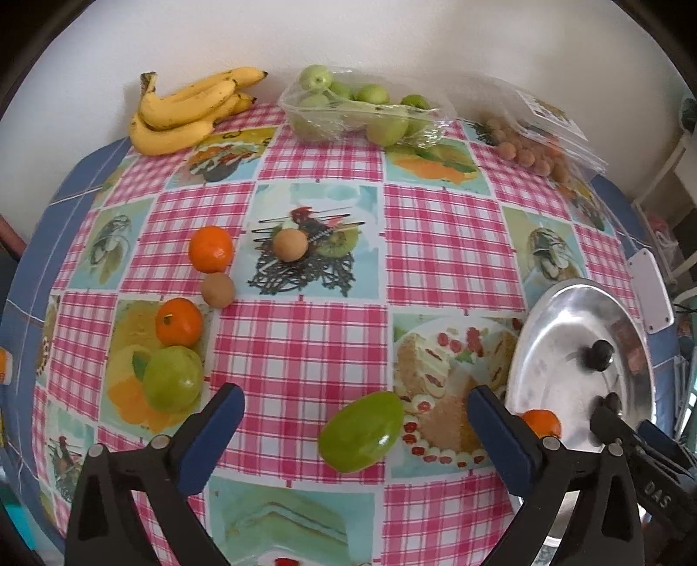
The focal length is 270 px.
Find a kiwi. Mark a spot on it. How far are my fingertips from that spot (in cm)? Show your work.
Where the fingertips would meet: at (352, 376), depth ~ 13.1 cm
Kiwi: at (340, 244), depth ~ 20.9 cm
Forward = object depth - fingertip depth = 20.9 - 13.1 = 7.8 cm
Right of the fingertips ~ -1.0 cm
Down from the fingertips ~ -8.4 cm
Total distance = sqrt(forward**2 + right**2 + down**2) = sqrt(7.8**2 + (-1.0)**2 + (-8.4)**2) = 11.5 cm
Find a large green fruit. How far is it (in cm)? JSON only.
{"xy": [173, 382], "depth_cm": 13.3}
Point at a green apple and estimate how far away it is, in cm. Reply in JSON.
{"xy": [371, 93], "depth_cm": 25.7}
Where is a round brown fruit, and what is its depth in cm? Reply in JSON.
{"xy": [216, 288], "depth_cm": 16.9}
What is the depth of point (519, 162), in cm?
27.4
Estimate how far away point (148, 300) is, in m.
0.182
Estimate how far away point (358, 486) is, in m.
0.144
